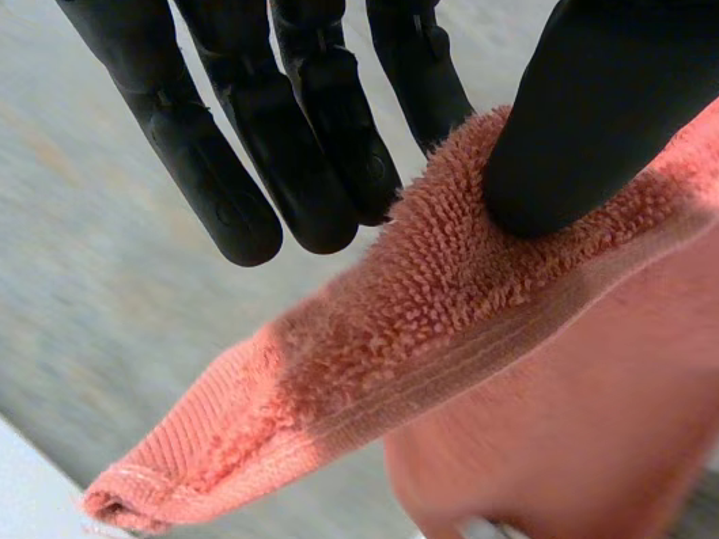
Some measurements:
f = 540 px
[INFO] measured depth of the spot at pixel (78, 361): 620 mm.
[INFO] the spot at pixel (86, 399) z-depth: 624 mm.
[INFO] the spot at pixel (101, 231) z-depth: 610 mm.
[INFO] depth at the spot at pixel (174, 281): 622 mm.
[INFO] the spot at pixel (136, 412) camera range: 628 mm.
